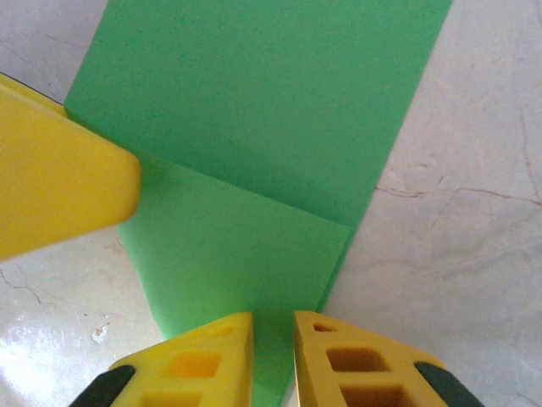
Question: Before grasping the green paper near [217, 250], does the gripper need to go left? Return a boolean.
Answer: True

